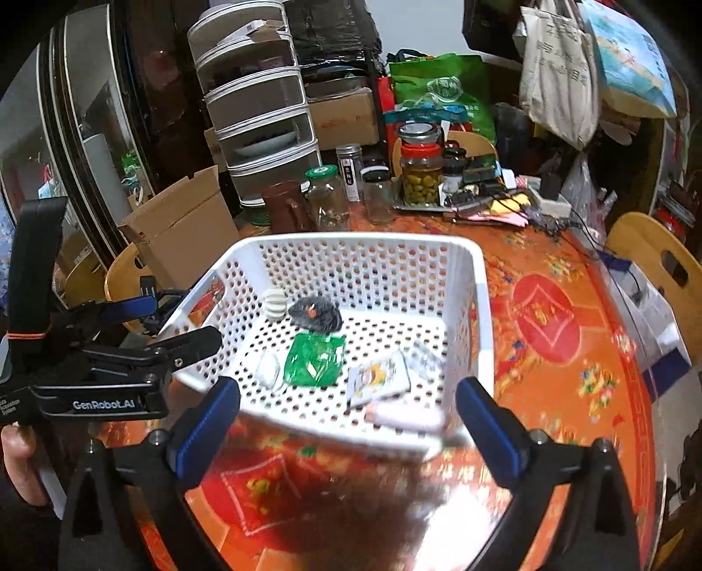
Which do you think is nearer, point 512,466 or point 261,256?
point 512,466

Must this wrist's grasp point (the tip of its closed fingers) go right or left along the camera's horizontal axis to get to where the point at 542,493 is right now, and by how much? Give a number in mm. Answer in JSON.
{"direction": "right", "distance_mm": 52}

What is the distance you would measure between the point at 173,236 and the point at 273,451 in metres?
0.44

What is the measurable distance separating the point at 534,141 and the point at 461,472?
3.742ft

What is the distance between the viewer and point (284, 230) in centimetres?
55.8

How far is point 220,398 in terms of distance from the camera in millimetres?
96

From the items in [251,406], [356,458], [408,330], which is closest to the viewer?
[251,406]

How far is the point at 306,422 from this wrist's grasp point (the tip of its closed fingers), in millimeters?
52

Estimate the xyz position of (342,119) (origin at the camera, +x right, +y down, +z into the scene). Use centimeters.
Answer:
(-2.1, -64.9, 80.1)

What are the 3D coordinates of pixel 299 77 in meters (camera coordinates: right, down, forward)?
(-0.112, -0.525, 0.462)

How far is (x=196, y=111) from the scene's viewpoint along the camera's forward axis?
2.765 ft

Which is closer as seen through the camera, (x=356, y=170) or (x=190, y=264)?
(x=190, y=264)

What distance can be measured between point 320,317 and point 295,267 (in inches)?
3.11

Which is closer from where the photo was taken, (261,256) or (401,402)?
(401,402)

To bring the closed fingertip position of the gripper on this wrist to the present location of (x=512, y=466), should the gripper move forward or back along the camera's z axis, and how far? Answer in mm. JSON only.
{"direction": "back", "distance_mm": 68}

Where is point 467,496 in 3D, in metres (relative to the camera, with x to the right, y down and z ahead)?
(0.113, 0.185, 0.188)

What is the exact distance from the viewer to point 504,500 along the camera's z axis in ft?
0.57

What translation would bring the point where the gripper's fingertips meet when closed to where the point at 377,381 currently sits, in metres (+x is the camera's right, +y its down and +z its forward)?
(0.029, 0.046, 0.138)

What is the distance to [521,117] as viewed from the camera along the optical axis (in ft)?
2.30

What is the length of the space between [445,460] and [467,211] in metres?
0.46

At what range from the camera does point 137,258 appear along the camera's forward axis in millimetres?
574

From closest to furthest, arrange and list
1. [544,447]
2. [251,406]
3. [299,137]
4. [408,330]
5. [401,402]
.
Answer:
[544,447] < [251,406] < [401,402] < [408,330] < [299,137]

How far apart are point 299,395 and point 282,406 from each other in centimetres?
2.4

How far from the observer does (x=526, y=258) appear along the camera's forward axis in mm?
400

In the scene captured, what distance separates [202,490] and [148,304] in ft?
0.73

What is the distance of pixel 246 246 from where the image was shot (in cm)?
34.4

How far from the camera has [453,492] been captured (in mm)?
195
